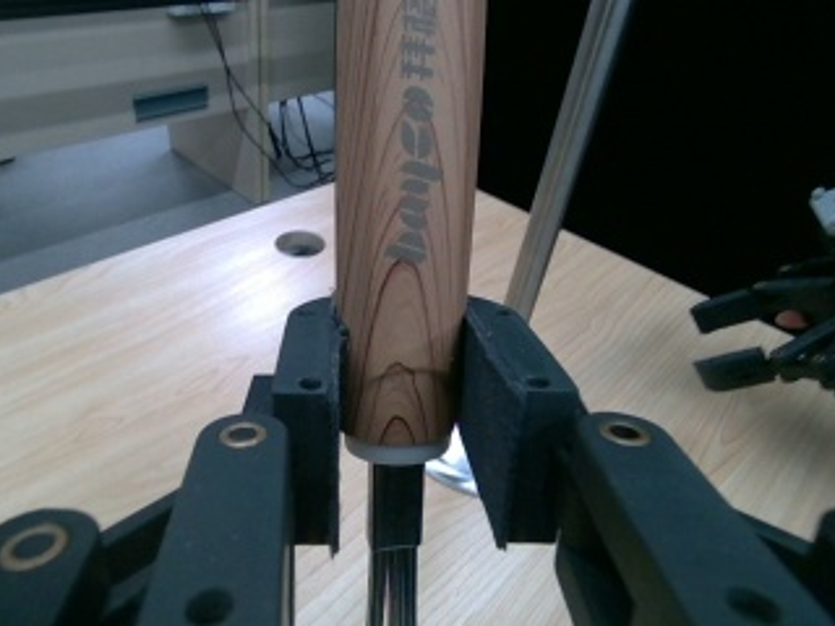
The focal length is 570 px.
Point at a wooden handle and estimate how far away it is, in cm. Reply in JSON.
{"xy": [410, 43], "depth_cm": 8.6}
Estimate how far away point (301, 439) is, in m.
0.08
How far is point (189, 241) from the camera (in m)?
0.55
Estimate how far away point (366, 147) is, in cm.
9.1
